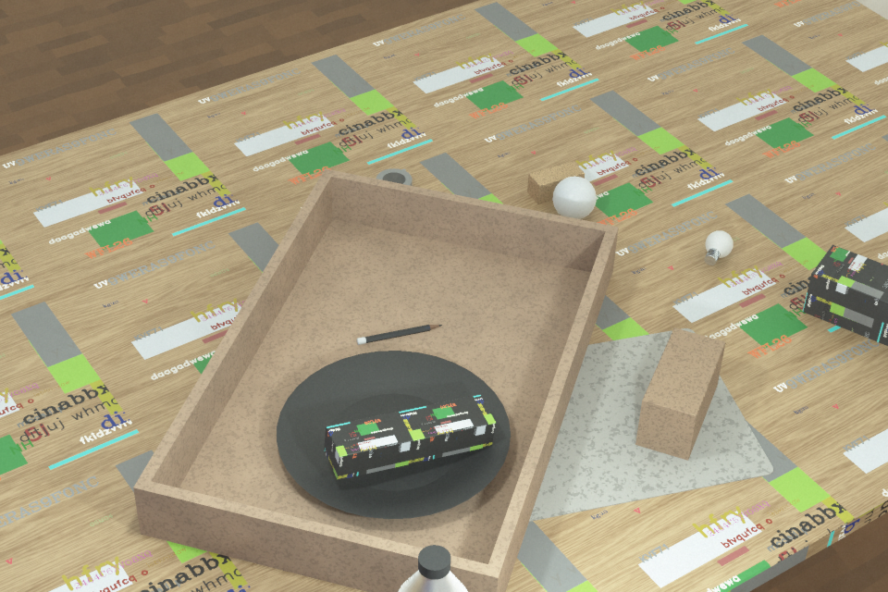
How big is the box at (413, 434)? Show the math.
Real size ≈ 19.3 cm
Edge pixels: (326, 454), (492, 417)
Apparent size = √((492 - 326)² + (454 - 417)²) = 170 px
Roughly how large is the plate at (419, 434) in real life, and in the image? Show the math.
Real size ≈ 26.7 cm
Edge pixels: (277, 434), (510, 434)
Apparent size = 510 - 277 = 233 px
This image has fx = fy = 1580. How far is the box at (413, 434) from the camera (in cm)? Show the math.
Depth = focal length × real size / apparent size = 1580 × 19.3 / 170 = 179.4 cm
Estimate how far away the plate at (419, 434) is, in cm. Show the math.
Depth = focal length × real size / apparent size = 1580 × 26.7 / 233 = 181.1 cm
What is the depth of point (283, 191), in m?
2.19
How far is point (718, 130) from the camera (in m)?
2.33
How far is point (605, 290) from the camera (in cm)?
203.4
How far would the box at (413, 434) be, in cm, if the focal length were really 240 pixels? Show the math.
Depth = focal length × real size / apparent size = 240 × 19.3 / 170 = 27.2 cm
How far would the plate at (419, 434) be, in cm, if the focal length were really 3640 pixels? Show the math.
Depth = focal length × real size / apparent size = 3640 × 26.7 / 233 = 417.1 cm
